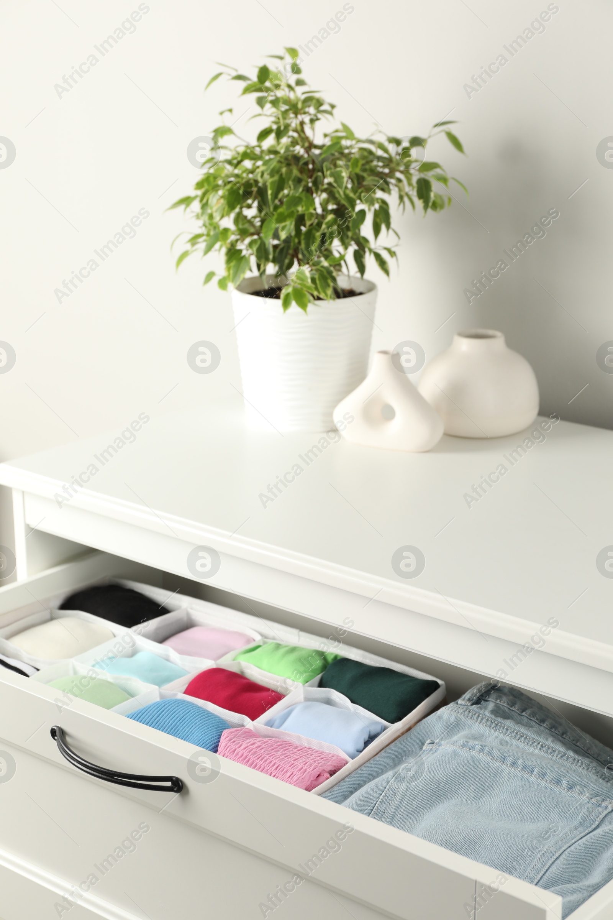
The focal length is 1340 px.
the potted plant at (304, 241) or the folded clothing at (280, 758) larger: The potted plant
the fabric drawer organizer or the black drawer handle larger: The fabric drawer organizer
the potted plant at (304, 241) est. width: 0.25m
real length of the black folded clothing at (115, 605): 0.10m
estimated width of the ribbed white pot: 0.15m
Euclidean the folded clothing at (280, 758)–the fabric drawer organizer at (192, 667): 0.19m
